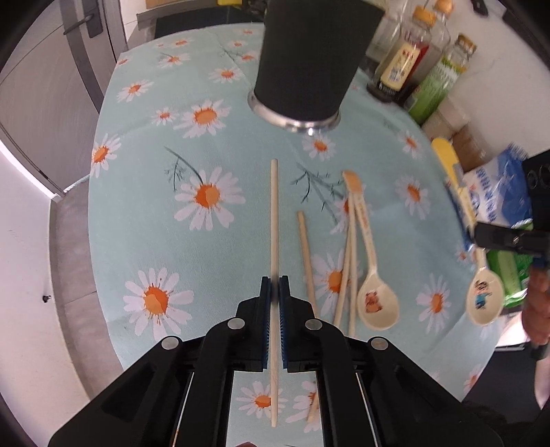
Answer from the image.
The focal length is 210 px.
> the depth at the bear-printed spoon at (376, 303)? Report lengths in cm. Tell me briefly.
Estimated at 16.6 cm.
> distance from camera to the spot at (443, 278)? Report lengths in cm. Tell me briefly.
18.9 cm.
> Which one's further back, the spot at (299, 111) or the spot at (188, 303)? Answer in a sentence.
That would be the spot at (299, 111).
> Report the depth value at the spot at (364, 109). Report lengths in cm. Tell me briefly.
About 26.1 cm from the camera.
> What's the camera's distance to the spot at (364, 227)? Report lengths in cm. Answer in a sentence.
The spot at (364, 227) sits about 17.9 cm away.
